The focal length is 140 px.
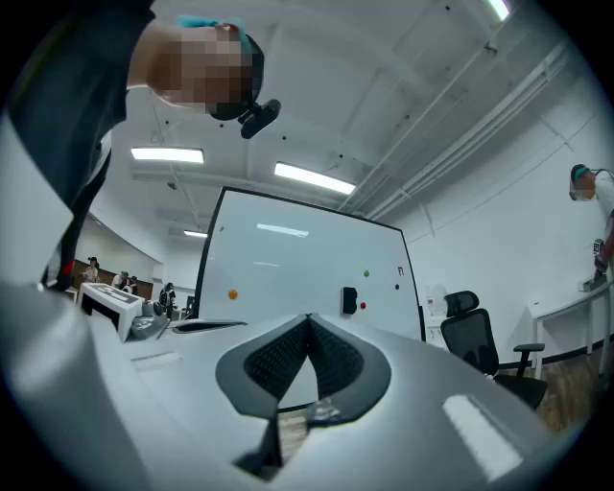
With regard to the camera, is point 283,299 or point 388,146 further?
point 388,146

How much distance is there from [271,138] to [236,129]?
0.61m

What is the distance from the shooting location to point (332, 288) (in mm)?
603

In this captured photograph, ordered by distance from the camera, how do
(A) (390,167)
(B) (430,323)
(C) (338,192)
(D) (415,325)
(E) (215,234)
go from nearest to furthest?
(E) (215,234) → (D) (415,325) → (B) (430,323) → (A) (390,167) → (C) (338,192)

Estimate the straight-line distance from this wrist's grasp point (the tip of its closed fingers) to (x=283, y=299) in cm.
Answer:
44.0

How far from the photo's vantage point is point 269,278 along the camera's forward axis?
1.701ft

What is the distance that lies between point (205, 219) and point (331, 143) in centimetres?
402.2

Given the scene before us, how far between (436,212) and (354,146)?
1.86 m

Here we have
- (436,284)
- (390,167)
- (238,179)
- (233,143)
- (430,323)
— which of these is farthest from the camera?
(238,179)

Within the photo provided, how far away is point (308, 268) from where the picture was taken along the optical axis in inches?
23.44

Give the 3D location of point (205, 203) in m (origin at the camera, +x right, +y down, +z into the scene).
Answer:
(-2.736, -1.019, 3.288)

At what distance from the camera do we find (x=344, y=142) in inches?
87.98

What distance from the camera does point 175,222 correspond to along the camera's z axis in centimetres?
348.0

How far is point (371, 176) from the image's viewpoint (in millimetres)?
2648

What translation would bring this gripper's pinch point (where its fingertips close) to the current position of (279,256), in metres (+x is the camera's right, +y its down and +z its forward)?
(-0.111, 0.004, 0.462)

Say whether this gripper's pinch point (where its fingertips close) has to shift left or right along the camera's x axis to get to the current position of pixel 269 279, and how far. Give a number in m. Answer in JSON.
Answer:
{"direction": "left", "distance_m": 0.142}

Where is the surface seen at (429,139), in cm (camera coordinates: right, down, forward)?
(195.2, -167.4, 164.2)

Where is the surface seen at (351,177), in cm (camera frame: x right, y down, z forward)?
(92.3, -140.5, 293.6)

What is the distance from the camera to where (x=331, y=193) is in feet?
10.69

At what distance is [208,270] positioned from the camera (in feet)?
1.45

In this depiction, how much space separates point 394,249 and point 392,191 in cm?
223.6

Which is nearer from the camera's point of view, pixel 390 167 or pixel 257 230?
pixel 257 230

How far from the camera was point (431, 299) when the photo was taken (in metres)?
1.68

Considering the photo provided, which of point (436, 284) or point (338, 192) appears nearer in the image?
point (436, 284)

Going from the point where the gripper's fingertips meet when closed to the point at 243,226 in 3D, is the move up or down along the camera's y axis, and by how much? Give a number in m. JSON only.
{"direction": "up", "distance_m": 0.116}

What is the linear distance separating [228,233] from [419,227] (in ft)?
9.59

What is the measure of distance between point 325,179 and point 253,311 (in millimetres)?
1977
